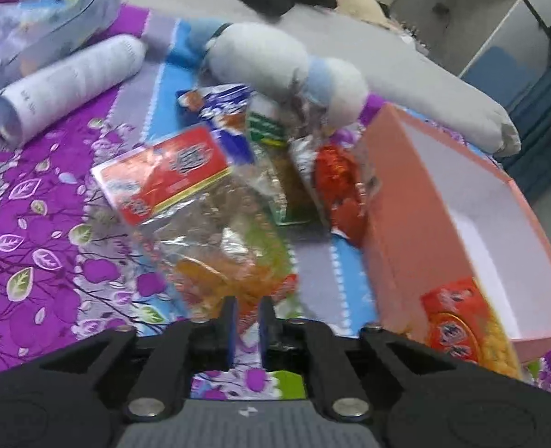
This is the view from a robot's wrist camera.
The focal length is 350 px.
1. How far is the red label near (176,171) from me, looking through this camera? Roughly is fine. Don't guess: give skip if it isn't shown.
The distance from the camera to the red label near (176,171) is 10 in.
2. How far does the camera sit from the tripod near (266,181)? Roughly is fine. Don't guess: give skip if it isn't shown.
skip
